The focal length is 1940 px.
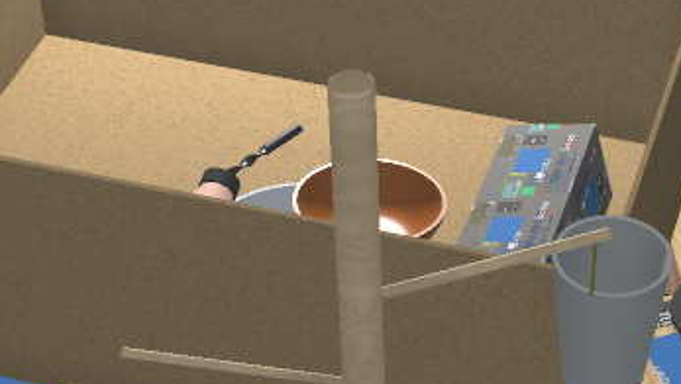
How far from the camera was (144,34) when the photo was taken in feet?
5.682

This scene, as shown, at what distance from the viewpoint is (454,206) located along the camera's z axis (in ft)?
5.168

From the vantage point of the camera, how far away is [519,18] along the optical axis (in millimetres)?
1585

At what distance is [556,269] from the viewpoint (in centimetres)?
111.6

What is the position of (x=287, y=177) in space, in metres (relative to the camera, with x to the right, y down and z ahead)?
(-0.044, -0.012, 1.610)

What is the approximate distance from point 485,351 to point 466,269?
0.218 meters

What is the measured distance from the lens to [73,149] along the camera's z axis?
1.647 metres

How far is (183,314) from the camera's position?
134.3cm

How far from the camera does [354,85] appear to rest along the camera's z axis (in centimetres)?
96.0

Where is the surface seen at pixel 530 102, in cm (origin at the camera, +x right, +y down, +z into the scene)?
(16.1, -7.6, 163.8)

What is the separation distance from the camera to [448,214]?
1.568 m

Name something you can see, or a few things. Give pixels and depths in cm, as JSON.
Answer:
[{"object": "cup", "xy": [609, 322], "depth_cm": 111.3}]
